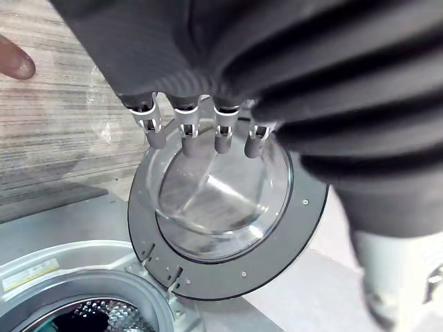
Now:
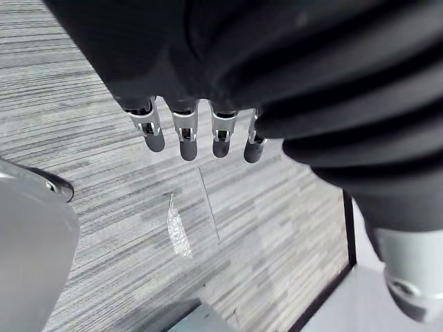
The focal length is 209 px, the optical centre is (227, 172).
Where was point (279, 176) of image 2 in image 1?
hidden
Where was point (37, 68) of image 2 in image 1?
out of view
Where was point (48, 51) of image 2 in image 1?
out of view
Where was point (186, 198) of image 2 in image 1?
hidden
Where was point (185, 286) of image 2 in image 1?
[94, 170]
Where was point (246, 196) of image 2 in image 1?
hidden
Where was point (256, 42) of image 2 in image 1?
on the gripper
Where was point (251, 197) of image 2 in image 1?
hidden
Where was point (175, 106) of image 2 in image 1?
on the gripper
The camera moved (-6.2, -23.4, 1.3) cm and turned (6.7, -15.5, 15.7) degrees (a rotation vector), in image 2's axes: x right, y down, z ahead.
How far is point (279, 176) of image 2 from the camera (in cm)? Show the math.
Same point in image 1: hidden, so can't triangulate
Depth by eye ≈ 101.2 cm
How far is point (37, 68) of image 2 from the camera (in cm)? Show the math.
Same point in image 1: out of view, so can't triangulate
Depth by eye ≈ 47.5 cm
